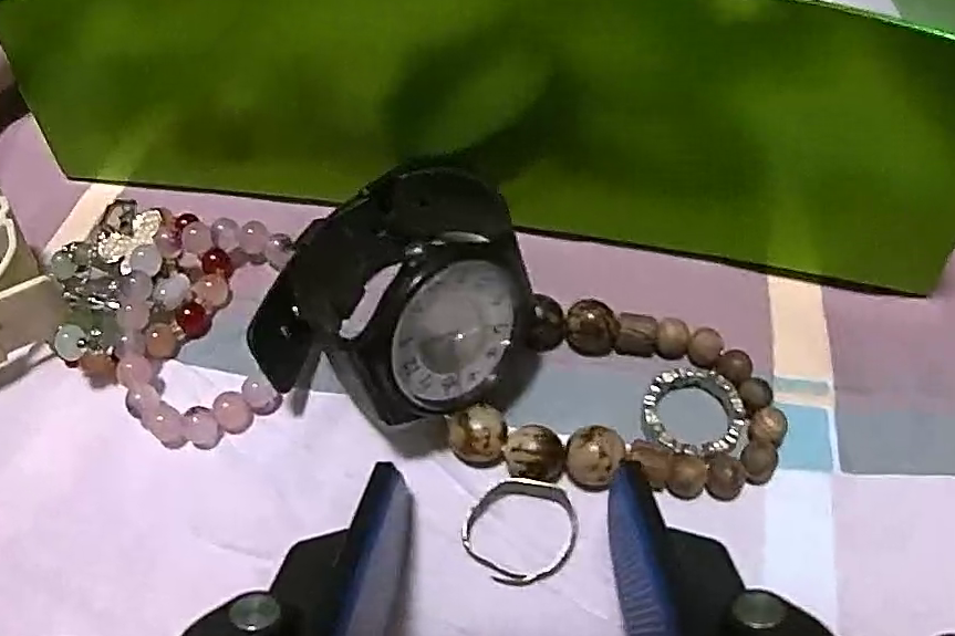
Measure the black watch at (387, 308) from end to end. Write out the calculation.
Real size ≈ 4.5 cm
Endpoints: (364, 189), (410, 421)
Size in pixels = √((410 - 364)² + (421 - 189)²) = 237 px
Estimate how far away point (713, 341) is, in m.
0.146
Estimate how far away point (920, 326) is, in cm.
15.0
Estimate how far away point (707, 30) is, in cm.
11.8
